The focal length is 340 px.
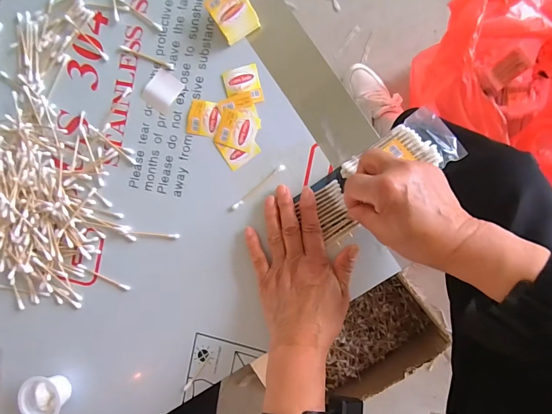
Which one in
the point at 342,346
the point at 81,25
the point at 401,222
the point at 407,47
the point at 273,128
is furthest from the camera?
the point at 407,47

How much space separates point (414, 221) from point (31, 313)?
1.503ft

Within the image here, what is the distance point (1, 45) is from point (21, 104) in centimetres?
9.0

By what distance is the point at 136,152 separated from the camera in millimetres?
414

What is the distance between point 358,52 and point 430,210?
2.212 ft

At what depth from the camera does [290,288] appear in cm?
34.0

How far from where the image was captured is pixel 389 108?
2.287 ft

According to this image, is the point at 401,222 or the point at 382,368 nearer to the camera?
the point at 401,222

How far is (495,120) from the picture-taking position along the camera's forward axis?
20.79 inches

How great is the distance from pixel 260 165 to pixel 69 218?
0.237m

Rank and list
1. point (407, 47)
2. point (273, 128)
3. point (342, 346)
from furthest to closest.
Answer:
point (407, 47) > point (342, 346) > point (273, 128)

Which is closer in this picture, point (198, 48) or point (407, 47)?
point (198, 48)

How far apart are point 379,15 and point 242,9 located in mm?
582

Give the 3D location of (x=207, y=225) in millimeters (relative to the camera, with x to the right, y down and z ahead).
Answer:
(-79, 21, 395)

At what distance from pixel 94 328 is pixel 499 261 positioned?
0.437 metres

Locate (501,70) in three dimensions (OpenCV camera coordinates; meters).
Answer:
(0.462, -0.278, 0.714)

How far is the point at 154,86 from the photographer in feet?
1.352

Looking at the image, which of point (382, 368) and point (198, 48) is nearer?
point (198, 48)

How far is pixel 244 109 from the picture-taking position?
391mm

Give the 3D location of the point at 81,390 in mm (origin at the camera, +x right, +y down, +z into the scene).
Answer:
(-236, 224, 410)

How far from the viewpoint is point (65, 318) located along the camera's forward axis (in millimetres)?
419

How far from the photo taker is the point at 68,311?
0.419m

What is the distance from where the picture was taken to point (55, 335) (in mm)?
420
